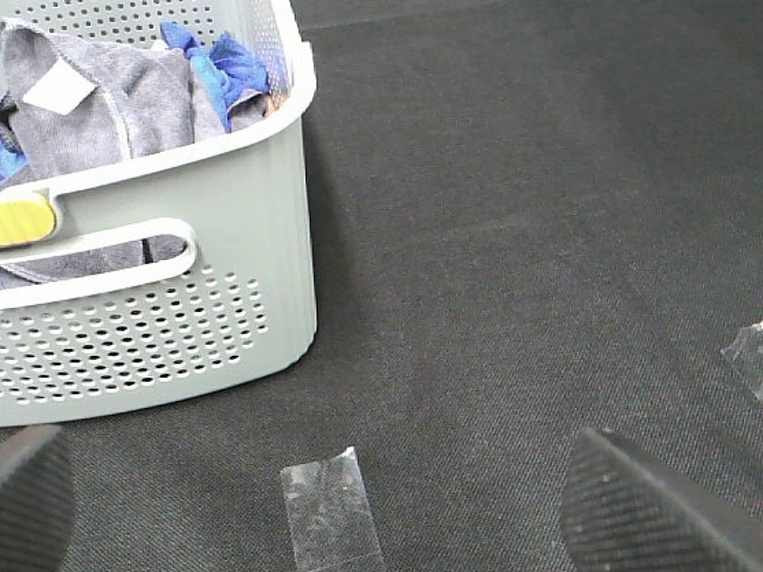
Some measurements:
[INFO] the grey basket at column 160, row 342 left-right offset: 8 centimeters left
